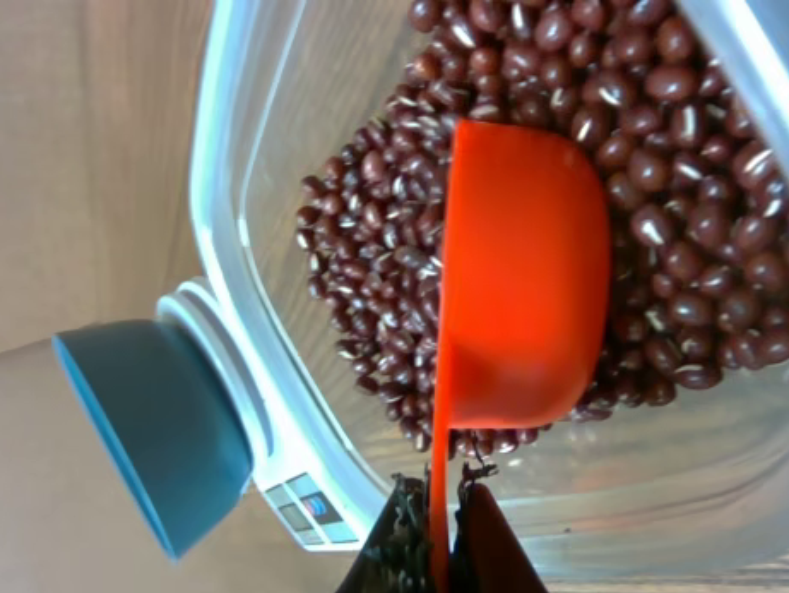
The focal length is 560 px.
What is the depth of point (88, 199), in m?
0.643
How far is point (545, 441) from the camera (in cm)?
20.1
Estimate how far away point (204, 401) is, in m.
0.332
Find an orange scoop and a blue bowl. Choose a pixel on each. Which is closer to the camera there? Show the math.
Orange scoop: pixel (527, 230), depth ≈ 9.7 cm
Blue bowl: pixel (144, 379), depth ≈ 31.6 cm
Compare the depths: 9.7 < 31.6
Answer: orange scoop
